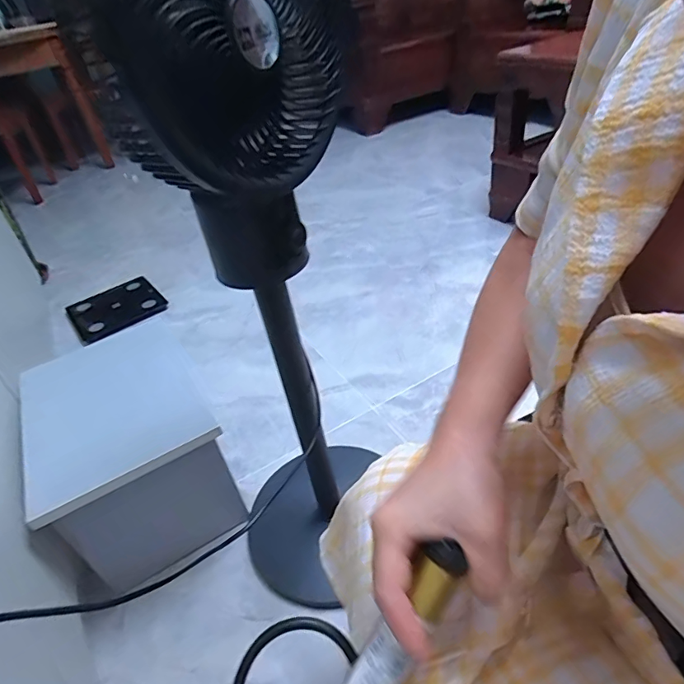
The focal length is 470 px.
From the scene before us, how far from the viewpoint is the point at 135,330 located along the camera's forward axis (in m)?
1.328

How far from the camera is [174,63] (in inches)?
11.64

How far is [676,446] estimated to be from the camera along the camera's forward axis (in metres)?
0.137

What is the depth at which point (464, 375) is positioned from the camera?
339 mm

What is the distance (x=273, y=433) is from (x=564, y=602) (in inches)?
26.48

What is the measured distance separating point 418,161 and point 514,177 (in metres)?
0.839

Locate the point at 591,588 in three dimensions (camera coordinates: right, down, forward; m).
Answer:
(0.185, 0.184, 0.347)

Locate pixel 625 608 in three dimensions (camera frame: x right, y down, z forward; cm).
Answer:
(17.3, 16.2, 28.5)

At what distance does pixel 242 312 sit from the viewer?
1.341 m

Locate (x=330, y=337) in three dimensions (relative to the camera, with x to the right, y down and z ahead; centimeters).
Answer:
(-3.0, -1.1, 117.3)

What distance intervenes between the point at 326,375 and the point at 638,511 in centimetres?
92.3

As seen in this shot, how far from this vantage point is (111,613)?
0.683m

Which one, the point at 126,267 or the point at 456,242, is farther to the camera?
the point at 126,267

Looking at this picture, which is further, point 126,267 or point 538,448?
point 126,267

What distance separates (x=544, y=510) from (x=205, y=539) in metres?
0.607

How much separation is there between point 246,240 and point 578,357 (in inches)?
13.56

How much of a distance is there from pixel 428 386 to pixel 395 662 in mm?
755

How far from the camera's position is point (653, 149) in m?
0.160

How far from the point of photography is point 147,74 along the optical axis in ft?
0.929

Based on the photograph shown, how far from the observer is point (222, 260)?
17.97 inches

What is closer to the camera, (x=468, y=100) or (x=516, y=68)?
(x=516, y=68)

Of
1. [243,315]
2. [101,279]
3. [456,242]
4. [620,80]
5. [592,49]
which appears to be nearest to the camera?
[620,80]

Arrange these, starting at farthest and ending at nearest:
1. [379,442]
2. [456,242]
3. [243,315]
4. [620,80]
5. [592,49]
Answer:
[456,242]
[243,315]
[379,442]
[592,49]
[620,80]
